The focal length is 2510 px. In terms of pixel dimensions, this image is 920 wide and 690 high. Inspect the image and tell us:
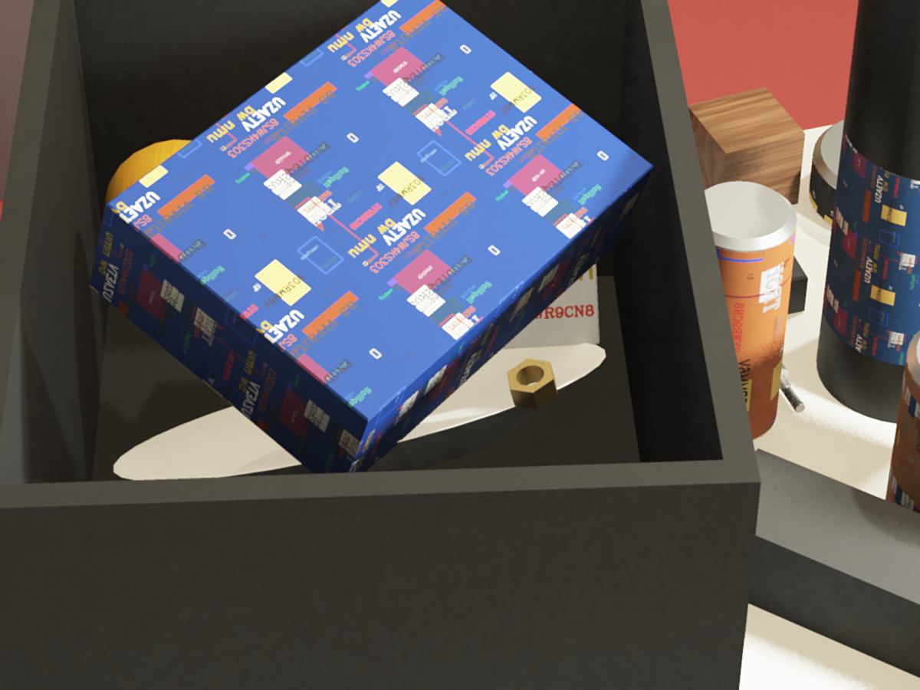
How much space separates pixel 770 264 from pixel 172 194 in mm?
315

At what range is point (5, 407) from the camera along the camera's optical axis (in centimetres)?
97.7

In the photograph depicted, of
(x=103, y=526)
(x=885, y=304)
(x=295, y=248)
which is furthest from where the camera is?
(x=885, y=304)

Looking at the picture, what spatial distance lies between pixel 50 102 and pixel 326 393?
0.235 meters

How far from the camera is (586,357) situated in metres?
1.174

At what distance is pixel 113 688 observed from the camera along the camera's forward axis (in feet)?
3.279

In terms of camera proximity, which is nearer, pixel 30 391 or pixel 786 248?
pixel 30 391

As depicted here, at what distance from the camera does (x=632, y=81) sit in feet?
4.059

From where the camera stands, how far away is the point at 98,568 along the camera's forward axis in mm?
955

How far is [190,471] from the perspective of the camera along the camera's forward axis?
1.176m

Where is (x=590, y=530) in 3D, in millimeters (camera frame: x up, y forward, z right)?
(-71, 953, 50)

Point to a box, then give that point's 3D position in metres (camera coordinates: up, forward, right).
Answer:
[367,231], at (0.047, 1.044, -0.038)

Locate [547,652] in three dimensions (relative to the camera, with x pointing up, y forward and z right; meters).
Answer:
(-0.122, 0.997, 0.035)

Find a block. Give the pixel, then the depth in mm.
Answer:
(748,142), 1389 mm

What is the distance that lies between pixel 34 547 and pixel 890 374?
0.500 m

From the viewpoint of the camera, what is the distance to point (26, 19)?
2.634 metres

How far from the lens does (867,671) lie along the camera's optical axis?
1.161m

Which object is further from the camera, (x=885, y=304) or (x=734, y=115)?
(x=734, y=115)

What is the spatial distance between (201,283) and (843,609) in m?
0.351
